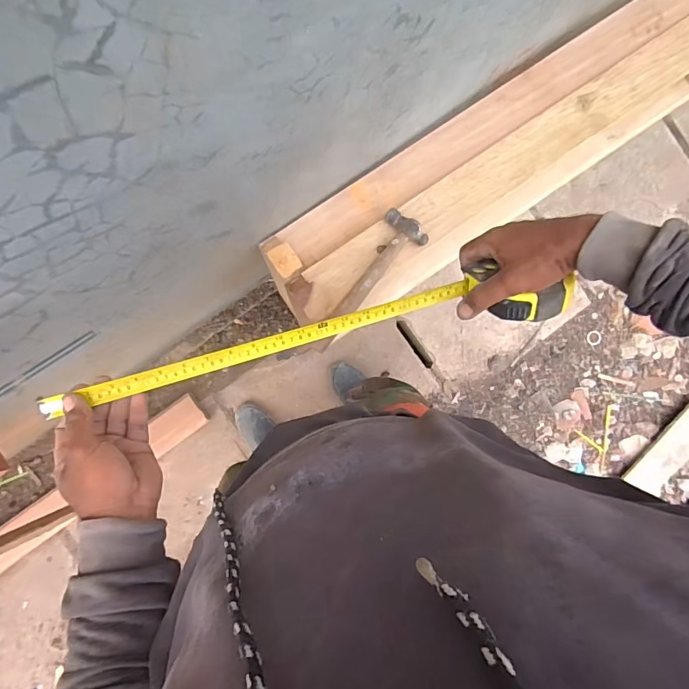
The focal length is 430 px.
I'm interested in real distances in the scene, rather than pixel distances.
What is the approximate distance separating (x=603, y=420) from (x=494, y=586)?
1590 millimetres

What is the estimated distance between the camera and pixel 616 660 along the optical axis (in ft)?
0.477

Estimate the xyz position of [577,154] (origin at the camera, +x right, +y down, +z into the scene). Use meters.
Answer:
(0.774, -0.631, 1.442)

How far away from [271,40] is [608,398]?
5.209 ft

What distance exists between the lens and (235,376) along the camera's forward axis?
138.3 cm

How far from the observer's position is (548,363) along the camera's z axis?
1497 millimetres

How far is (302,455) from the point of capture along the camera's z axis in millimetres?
348

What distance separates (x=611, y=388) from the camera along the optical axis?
1.535 m

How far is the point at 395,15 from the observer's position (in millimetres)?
467

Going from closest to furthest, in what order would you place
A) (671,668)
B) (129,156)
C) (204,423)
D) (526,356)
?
(671,668) < (129,156) < (204,423) < (526,356)

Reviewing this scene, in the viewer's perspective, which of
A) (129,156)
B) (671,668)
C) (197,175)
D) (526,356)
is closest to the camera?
(671,668)

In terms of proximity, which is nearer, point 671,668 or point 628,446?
point 671,668

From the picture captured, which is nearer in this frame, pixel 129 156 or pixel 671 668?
pixel 671 668

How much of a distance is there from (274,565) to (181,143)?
0.383m

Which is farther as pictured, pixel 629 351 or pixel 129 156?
pixel 629 351

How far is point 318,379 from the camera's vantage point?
139.6 cm

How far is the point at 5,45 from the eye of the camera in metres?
0.237

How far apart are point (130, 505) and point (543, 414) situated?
1369 millimetres

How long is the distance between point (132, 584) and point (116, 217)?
363mm

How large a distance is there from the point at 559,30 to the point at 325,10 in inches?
34.20

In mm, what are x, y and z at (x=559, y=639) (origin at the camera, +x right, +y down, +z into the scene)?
(77, 105, 155)

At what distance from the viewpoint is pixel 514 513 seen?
0.218 meters

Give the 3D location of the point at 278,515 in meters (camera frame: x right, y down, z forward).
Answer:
(-0.044, 0.115, 0.291)
